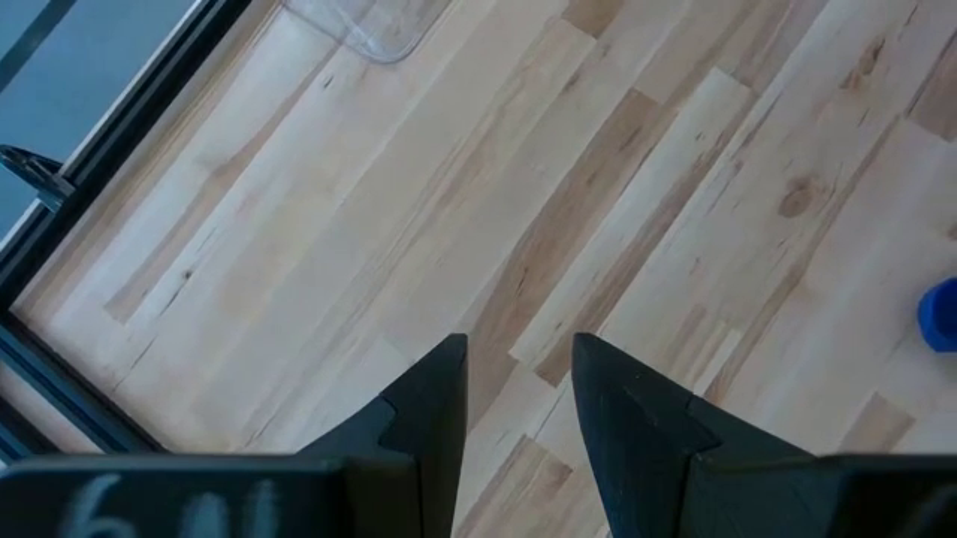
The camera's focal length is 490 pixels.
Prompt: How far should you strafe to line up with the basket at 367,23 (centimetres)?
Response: About 11 cm to the left, I think.

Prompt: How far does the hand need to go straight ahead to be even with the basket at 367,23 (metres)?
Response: That'd be 0.37 m.

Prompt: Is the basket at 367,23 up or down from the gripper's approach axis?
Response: It's up in the gripper's frame.

